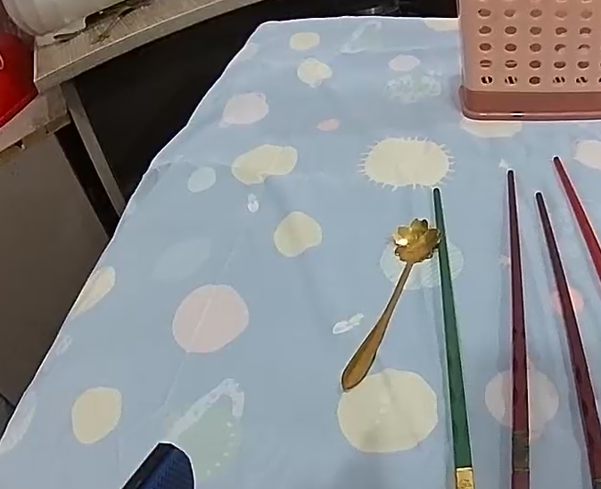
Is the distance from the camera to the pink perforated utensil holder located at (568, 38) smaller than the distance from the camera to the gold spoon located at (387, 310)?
No.
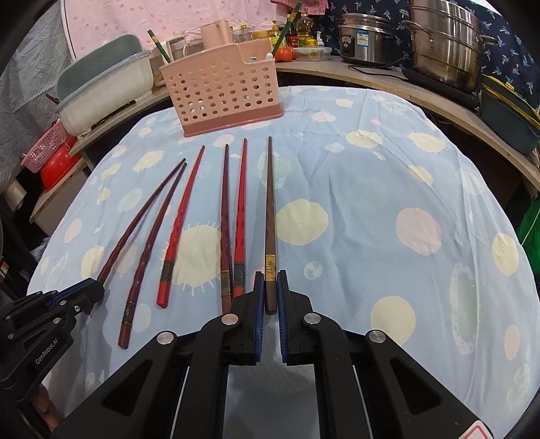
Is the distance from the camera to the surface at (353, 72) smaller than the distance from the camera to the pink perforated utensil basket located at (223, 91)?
No.
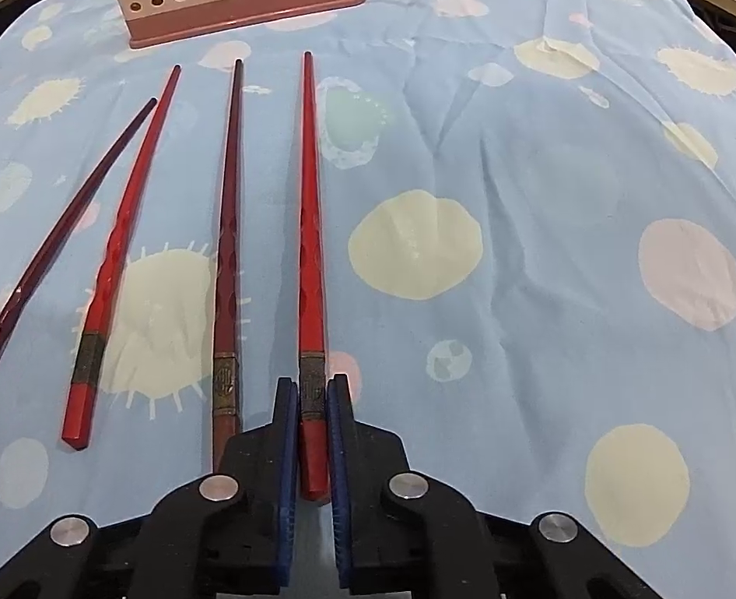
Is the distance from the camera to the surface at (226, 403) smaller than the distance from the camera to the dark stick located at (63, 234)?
Yes.
